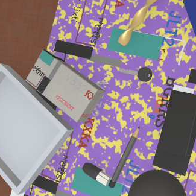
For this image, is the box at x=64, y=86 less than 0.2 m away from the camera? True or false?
False.
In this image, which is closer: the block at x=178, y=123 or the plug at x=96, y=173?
The block is closer to the camera.
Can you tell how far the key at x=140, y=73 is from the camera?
0.315 m.
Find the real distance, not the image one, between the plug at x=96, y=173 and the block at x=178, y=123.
I'd say 0.123 m.
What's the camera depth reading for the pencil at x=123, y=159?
I'd say 0.312 m.
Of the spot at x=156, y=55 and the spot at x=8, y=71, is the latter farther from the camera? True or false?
True.
